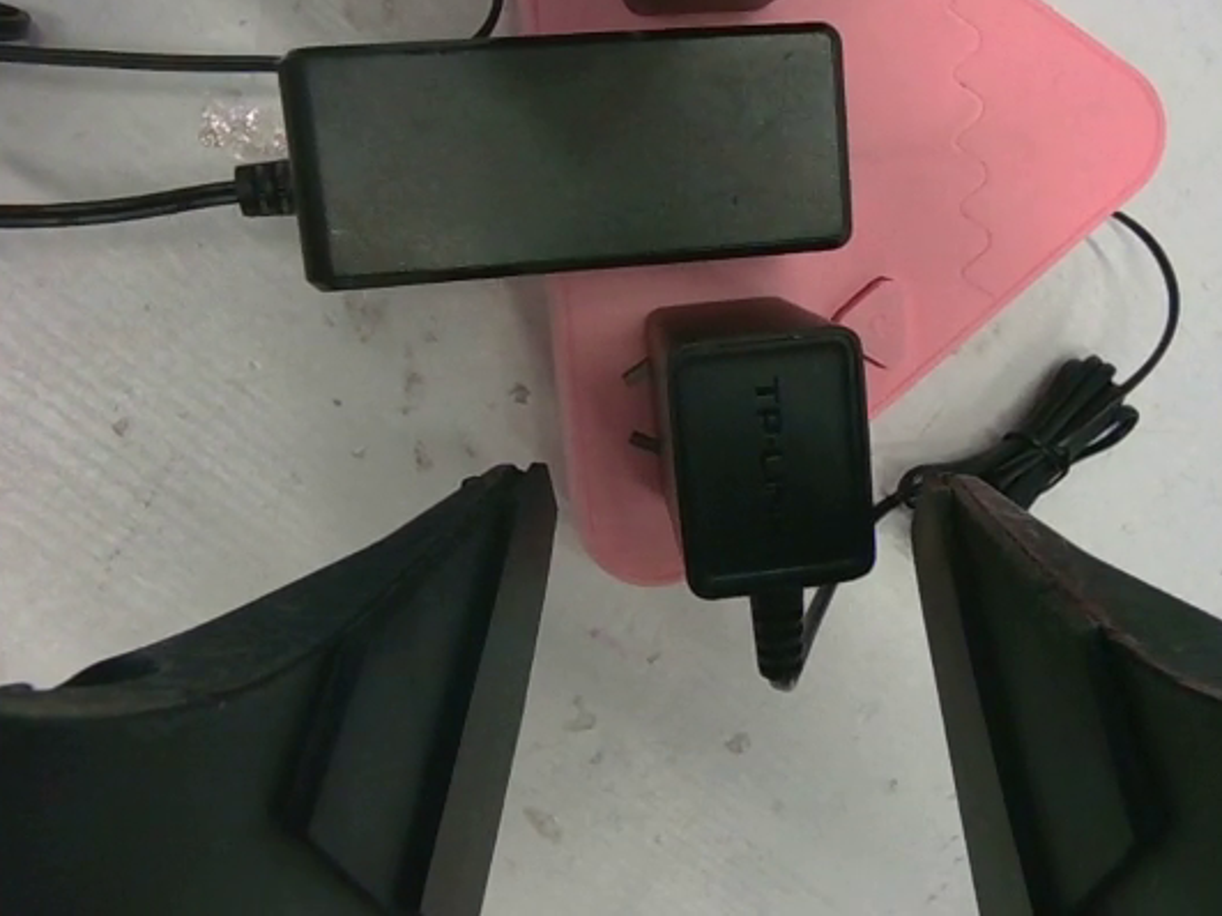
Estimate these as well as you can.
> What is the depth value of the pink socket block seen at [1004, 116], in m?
0.179 metres
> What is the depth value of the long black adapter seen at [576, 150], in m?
0.125 metres
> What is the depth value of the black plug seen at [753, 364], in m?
0.129 metres
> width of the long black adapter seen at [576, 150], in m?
0.029 metres
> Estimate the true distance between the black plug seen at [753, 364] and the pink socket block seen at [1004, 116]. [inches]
3.2 inches
